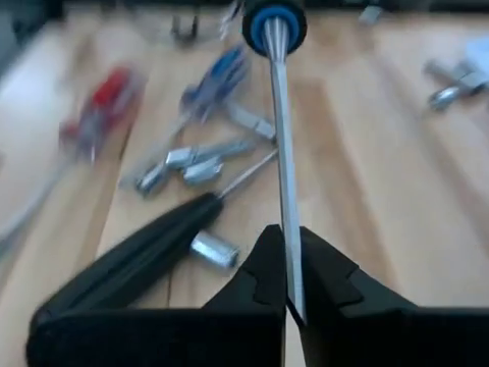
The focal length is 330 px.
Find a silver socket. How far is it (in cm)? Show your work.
Location: (210, 248)
Edges: (209, 262), (220, 239)
Size in the image = √((220 - 209)² + (262 - 239)²) = 25 px
Physical size ≈ 1.6 cm
Distance from the camera = focal length · physical size / size in the image = 330 · 1.6 / 25 = 21.1 cm
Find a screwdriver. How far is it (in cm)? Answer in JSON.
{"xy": [126, 270], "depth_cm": 16.9}
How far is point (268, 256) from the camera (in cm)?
8.0
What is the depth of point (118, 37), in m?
0.395
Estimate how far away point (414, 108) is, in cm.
32.0
